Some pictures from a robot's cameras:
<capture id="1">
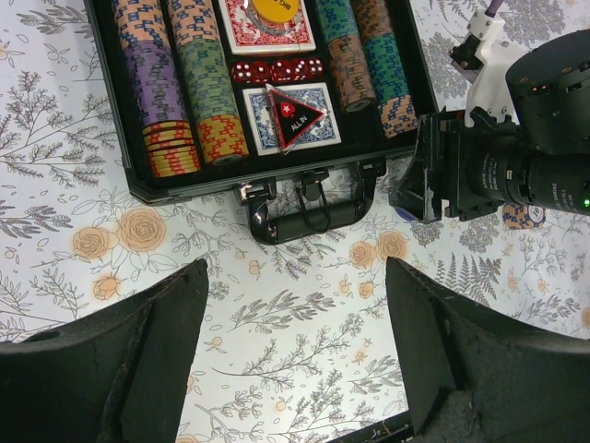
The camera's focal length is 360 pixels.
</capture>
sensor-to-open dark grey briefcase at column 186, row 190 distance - 28 centimetres
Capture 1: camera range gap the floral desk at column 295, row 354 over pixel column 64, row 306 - 7 centimetres
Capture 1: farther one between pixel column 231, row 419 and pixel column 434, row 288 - Pixel column 231, row 419
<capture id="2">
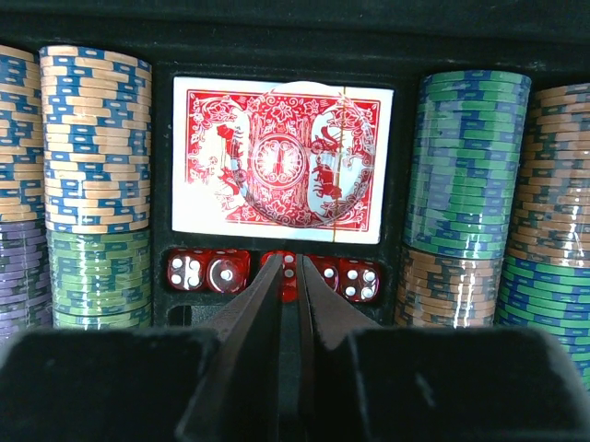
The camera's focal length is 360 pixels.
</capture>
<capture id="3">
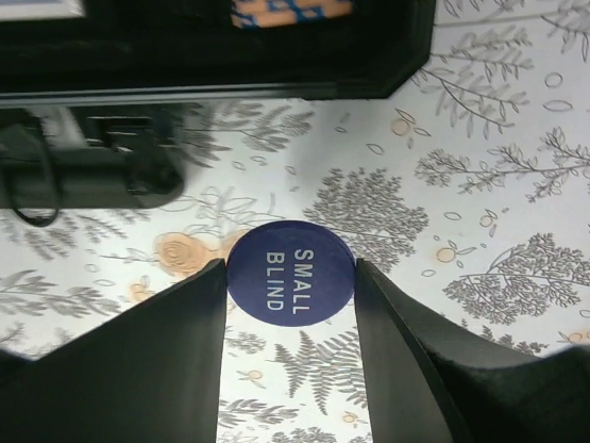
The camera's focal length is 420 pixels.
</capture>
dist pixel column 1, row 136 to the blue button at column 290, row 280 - 13 centimetres
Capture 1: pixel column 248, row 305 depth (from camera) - 34 centimetres
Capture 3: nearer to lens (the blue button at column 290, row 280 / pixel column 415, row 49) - Pixel column 415, row 49
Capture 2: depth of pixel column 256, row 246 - 16 centimetres
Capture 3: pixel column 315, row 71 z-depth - 13 centimetres
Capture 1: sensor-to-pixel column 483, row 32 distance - 29 centimetres
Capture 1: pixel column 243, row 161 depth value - 32 centimetres
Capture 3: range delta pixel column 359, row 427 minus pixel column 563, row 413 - 25 centimetres
